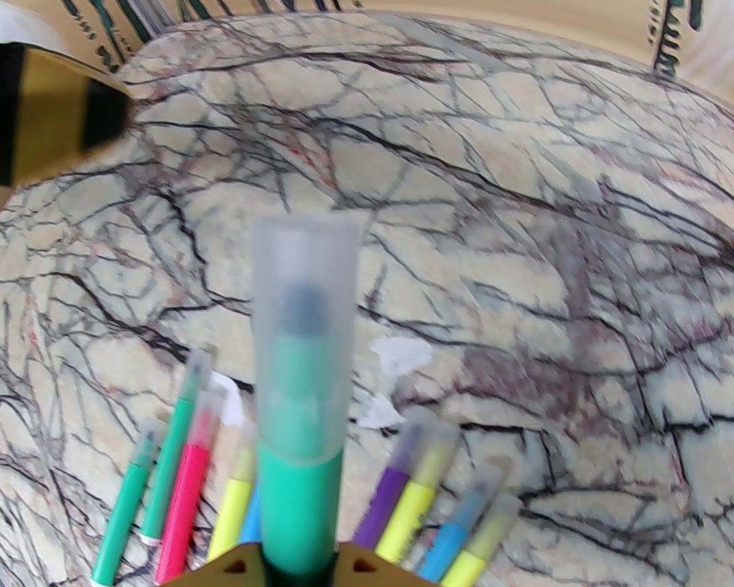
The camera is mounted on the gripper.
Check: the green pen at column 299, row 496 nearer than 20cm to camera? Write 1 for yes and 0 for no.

1

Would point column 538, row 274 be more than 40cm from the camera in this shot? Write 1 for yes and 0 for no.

0

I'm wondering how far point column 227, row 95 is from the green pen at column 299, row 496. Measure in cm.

approx. 45.8cm

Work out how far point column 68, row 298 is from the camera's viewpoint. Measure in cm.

approx. 34.3cm

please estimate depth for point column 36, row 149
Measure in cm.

approx. 12.3cm

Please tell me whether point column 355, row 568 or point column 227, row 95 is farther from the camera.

point column 227, row 95

